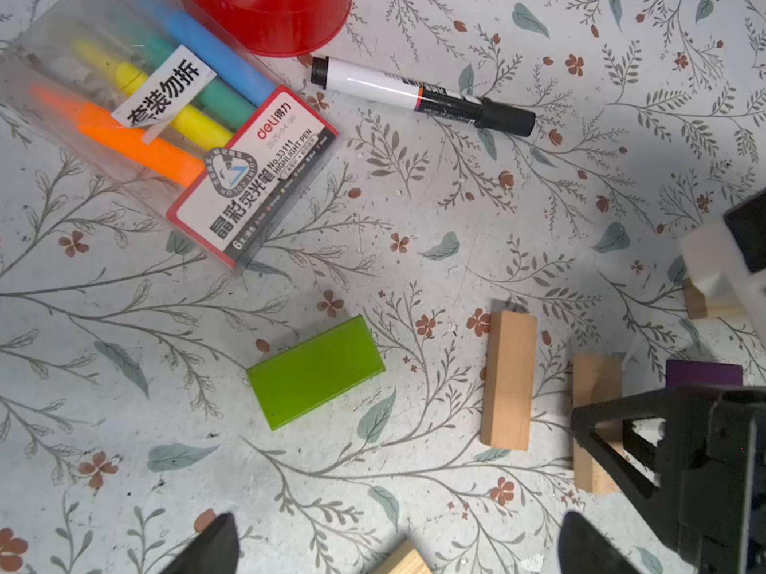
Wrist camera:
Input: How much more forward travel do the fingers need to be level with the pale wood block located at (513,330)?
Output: 14.2 cm
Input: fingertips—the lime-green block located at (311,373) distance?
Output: 10.4 cm
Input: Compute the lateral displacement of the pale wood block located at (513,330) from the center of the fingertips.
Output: 7.2 cm to the right
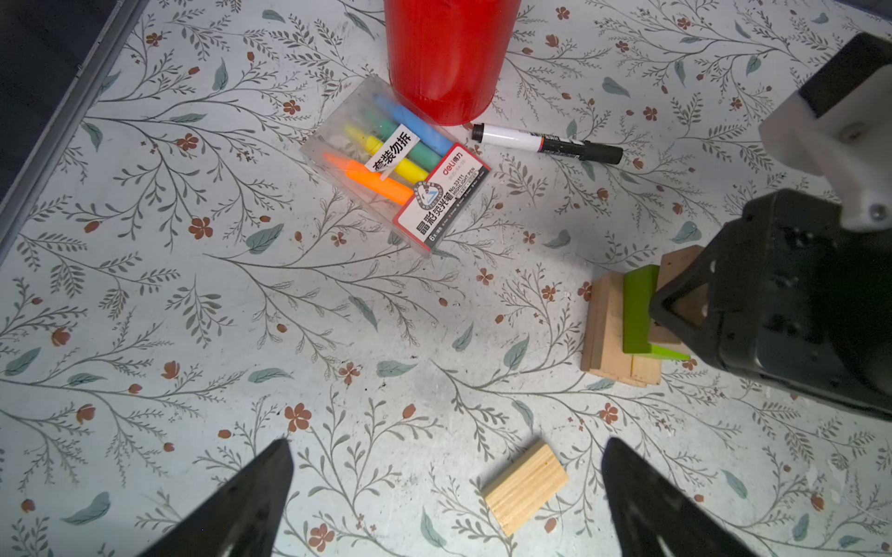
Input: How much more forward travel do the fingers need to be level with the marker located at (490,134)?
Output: 25.2 cm
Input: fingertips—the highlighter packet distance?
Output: 24.0 cm
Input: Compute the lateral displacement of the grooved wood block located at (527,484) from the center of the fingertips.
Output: 6.1 cm to the right
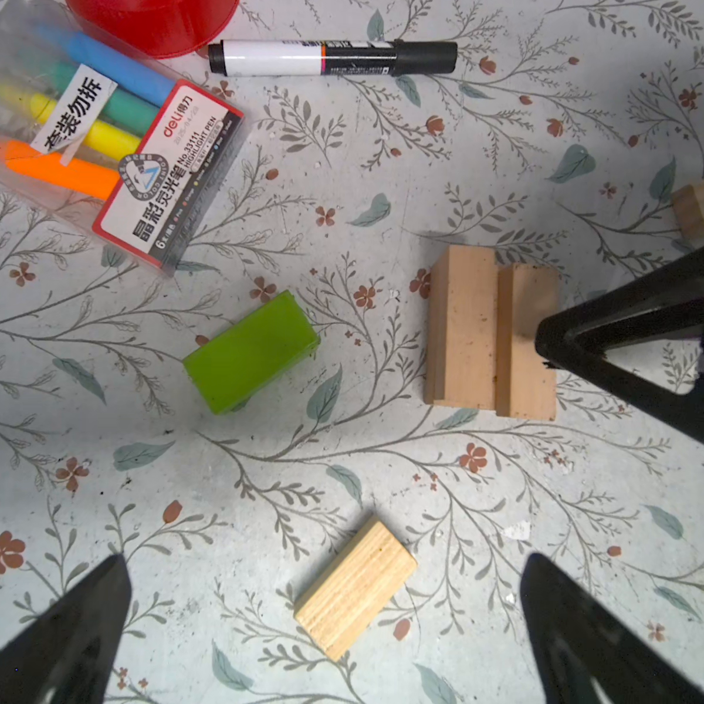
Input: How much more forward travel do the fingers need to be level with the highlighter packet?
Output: 17.5 cm
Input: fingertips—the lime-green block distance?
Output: 11.6 cm
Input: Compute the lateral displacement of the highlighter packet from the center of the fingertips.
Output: 13.3 cm to the left
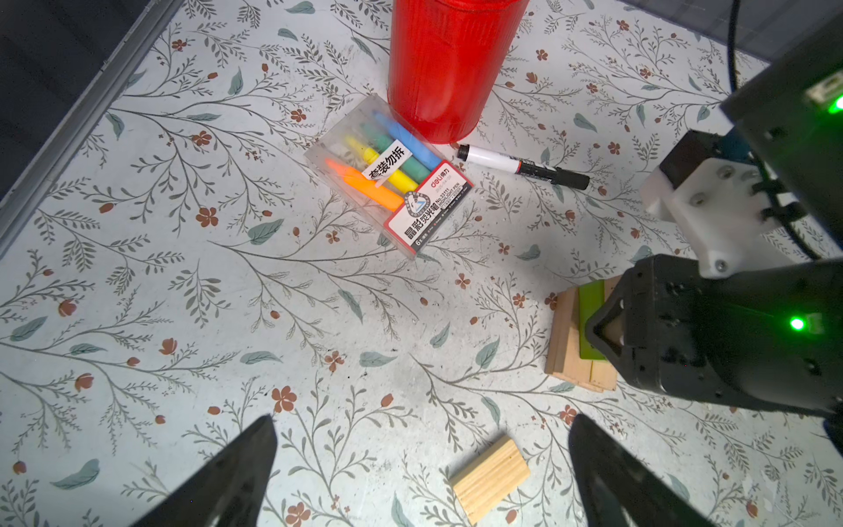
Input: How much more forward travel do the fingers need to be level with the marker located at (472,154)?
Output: 25.9 cm
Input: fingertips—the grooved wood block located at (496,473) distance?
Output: 18.7 cm
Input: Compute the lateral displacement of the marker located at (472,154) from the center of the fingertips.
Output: 5.6 cm to the right
